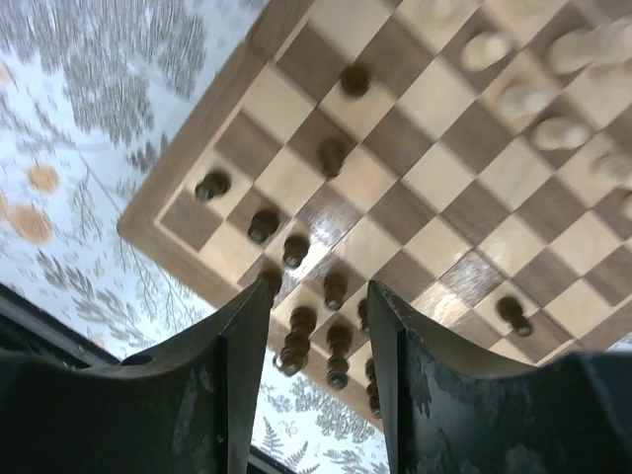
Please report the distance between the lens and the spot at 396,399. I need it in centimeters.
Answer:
9.7
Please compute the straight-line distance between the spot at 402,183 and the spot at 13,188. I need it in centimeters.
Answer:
26.7
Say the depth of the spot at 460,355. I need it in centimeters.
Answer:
7.7
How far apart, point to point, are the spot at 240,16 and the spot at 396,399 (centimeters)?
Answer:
22.0
